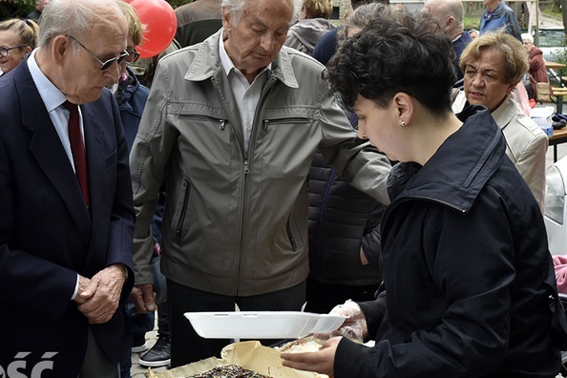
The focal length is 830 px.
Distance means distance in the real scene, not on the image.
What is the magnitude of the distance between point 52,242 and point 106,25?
71cm

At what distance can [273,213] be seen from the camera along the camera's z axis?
314cm

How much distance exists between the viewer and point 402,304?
2.01m

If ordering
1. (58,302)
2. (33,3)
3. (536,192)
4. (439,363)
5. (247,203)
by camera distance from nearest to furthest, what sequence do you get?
(439,363), (58,302), (247,203), (536,192), (33,3)

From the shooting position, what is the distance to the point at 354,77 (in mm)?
2000

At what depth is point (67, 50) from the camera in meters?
2.63

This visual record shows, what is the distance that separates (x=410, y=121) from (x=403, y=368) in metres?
0.58

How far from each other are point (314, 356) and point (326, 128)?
1360 millimetres

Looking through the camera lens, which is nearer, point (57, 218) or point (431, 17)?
point (431, 17)

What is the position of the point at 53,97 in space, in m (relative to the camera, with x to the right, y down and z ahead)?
(-0.74, -0.29, 2.66)

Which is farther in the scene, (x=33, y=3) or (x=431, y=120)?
(x=33, y=3)

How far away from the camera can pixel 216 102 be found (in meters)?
3.13

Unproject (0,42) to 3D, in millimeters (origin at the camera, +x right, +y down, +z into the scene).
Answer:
(-1620, -839, 4754)

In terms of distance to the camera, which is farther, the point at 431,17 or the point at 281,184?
the point at 281,184

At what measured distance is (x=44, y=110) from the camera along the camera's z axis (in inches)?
104

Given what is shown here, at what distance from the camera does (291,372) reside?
271cm

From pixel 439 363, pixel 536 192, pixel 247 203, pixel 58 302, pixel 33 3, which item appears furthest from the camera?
pixel 33 3

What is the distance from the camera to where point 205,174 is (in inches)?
123

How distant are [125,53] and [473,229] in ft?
4.57

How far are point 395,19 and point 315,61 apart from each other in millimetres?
1366

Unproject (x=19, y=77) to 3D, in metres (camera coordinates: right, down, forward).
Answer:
(-0.85, -0.36, 2.66)

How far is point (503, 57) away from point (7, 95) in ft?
7.39

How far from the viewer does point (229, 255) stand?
314 cm
